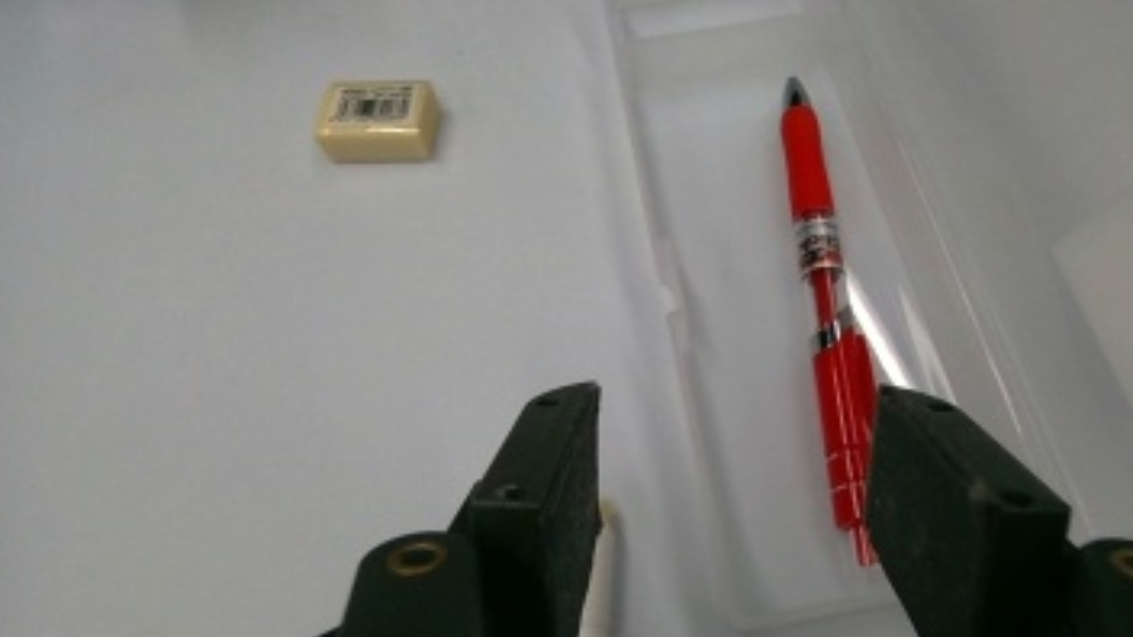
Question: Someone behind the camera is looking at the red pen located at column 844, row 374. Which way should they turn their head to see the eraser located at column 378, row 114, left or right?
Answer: left

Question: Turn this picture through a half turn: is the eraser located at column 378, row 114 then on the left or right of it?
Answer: right

